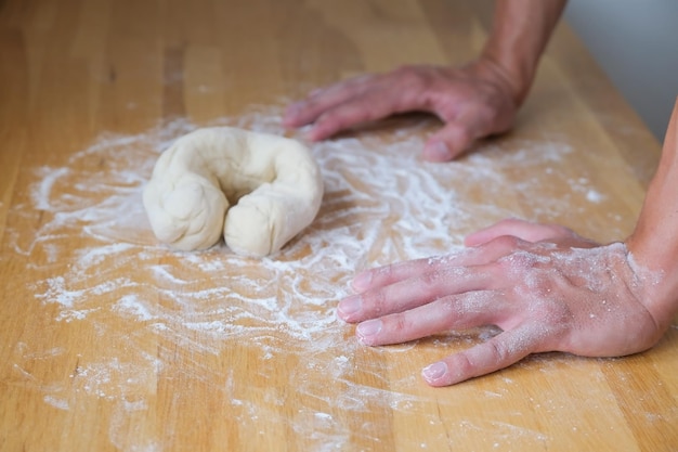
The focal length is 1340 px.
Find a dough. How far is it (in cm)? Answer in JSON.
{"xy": [237, 183], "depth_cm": 94.6}
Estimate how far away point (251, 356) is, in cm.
81.5
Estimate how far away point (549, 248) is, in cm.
85.8
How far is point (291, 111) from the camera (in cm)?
106.7
